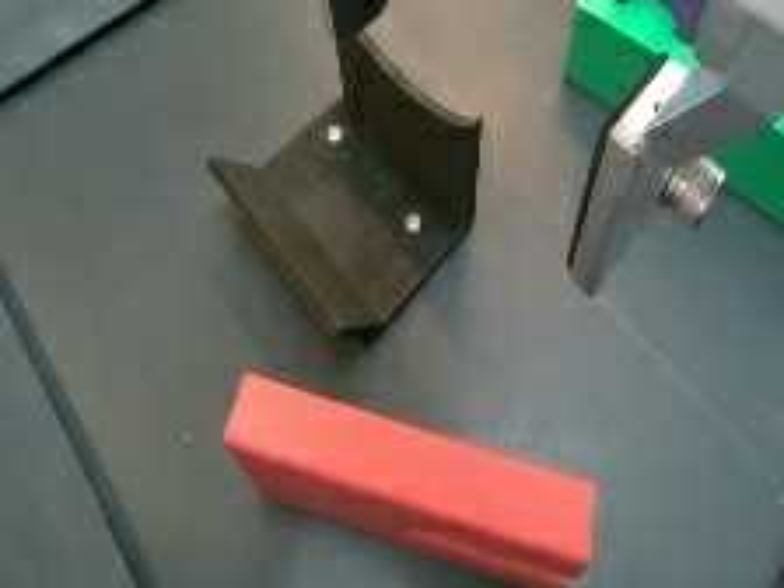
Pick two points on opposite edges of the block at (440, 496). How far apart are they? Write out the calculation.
True size ≈ 15.0 cm
Edge pixels: (228, 425), (593, 547)
Size in pixels = sqrt((593 - 228)^2 + (547 - 425)^2) = 385 px
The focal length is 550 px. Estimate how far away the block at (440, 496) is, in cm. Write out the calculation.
Distance from the camera = focal length * true size / size in pixels = 550 * 15.0 / 385 = 21.4 cm
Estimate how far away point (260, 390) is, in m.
0.23
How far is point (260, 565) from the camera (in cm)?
26.1
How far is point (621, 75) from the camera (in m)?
0.37
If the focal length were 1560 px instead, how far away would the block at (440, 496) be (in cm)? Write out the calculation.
Distance from the camera = focal length * true size / size in pixels = 1560 * 15.0 / 385 = 60.8 cm
